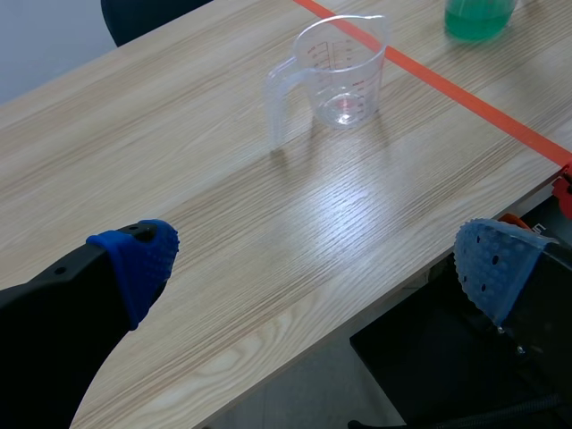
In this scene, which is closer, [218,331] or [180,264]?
[218,331]

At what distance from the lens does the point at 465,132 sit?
1.177 ft

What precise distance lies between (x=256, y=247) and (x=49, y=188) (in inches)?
11.43

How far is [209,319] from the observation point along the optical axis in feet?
0.992

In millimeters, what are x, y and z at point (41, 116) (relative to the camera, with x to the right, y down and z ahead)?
(-370, -158, 521)

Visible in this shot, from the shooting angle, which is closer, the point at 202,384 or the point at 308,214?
the point at 202,384

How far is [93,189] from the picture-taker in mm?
416

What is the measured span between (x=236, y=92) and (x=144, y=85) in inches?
6.08

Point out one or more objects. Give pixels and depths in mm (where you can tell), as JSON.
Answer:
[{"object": "table", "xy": [224, 224], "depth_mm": 353}, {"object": "clear beaker", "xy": [344, 67]}]

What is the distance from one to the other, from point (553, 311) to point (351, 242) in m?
0.242

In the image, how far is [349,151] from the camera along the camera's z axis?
1.229ft

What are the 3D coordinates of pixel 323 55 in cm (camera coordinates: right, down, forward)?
(3.9, -18.3, 38.5)

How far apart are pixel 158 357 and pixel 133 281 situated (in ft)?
0.774

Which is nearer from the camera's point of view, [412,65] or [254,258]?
[254,258]

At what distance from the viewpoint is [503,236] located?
0.088 metres

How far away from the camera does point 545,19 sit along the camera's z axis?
42.8cm

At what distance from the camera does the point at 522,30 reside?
0.425 meters

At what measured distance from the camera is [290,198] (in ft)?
1.164
